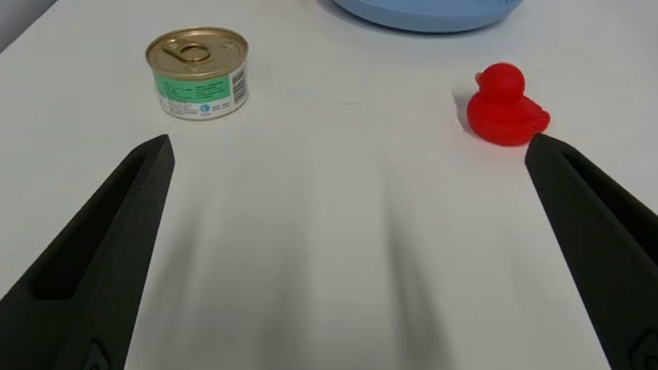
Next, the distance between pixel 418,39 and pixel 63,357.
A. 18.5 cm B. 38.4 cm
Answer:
B
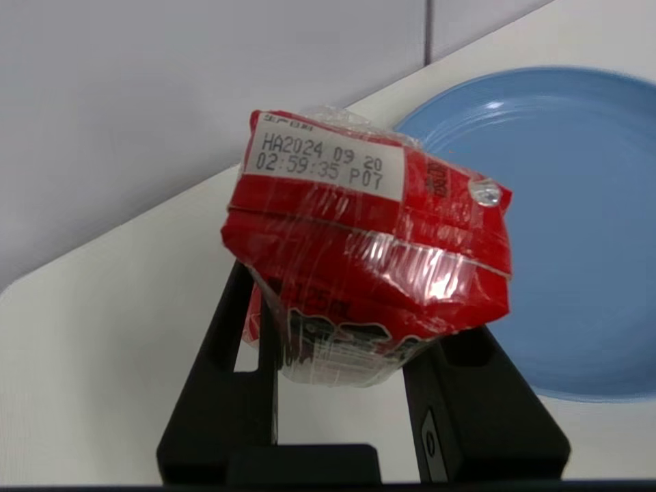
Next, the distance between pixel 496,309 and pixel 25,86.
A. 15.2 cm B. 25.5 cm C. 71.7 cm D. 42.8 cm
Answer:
B
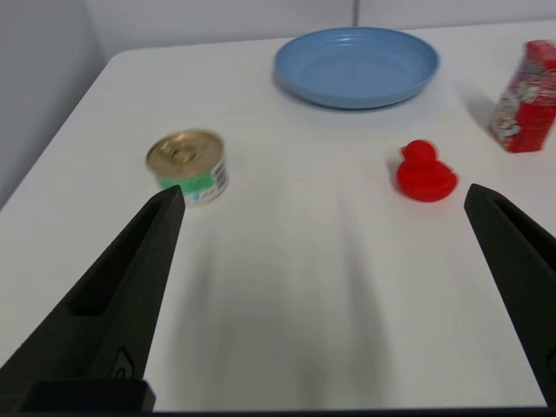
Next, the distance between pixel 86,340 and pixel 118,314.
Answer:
0.7 cm.
